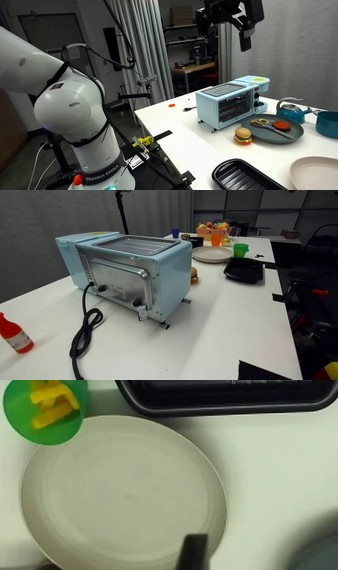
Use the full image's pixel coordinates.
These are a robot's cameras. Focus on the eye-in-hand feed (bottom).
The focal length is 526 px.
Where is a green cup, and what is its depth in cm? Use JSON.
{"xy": [19, 405], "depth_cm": 53.3}
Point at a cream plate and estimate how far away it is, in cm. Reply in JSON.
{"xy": [122, 500], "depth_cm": 66.2}
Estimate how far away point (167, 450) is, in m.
0.625
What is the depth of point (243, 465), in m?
0.641
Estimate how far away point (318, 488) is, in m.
0.658
